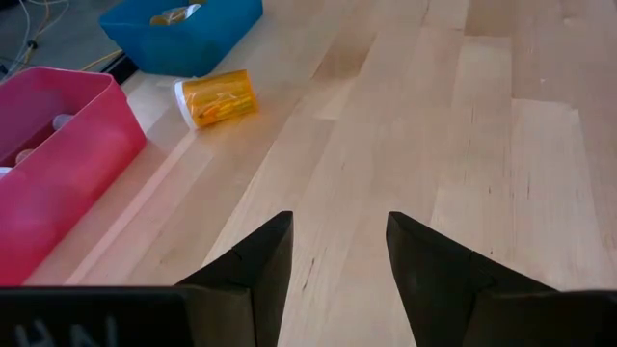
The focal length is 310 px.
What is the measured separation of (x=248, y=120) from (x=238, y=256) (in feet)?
0.841

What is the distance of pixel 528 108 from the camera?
0.268 m

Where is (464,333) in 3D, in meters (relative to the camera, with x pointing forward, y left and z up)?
(0.063, -0.031, -0.032)

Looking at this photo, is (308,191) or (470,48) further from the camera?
(470,48)

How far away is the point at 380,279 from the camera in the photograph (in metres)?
0.195

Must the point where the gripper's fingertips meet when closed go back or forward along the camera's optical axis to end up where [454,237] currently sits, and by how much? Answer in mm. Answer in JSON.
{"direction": "forward", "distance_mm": 96}

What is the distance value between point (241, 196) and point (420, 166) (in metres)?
0.145

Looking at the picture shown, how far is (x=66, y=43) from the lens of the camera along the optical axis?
2.359 meters

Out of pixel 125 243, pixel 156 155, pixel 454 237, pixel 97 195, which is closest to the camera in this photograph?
pixel 454 237

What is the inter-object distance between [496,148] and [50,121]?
431 mm

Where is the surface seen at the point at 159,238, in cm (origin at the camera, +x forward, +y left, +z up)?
(23.9, 11.7, -4.7)

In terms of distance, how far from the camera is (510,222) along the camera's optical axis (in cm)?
20.6

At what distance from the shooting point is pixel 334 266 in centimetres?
20.5

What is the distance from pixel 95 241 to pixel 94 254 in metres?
0.013

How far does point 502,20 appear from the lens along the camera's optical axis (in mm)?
361

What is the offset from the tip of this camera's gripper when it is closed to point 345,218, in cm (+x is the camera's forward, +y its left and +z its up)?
(11.7, -1.5, -1.0)

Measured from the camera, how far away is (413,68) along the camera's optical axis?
1.072ft

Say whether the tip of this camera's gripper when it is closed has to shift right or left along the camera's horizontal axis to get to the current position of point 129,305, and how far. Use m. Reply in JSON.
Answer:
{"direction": "left", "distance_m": 0.031}

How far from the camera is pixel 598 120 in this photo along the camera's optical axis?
249 mm

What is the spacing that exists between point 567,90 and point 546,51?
0.065 meters

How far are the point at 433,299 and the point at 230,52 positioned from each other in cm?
40.5

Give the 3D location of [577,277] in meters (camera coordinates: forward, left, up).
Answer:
(0.179, -0.155, -0.058)

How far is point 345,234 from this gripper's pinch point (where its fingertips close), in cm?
11.2

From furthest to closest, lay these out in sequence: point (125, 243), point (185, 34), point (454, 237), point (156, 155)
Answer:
point (185, 34)
point (156, 155)
point (125, 243)
point (454, 237)

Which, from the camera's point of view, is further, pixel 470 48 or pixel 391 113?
pixel 470 48

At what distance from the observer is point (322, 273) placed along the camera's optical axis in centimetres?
20.3

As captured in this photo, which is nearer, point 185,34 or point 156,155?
point 156,155
